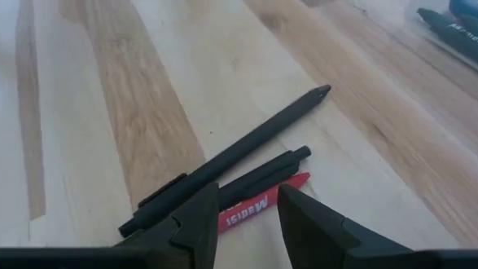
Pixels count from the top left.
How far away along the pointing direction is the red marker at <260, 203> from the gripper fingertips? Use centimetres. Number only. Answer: 1.8
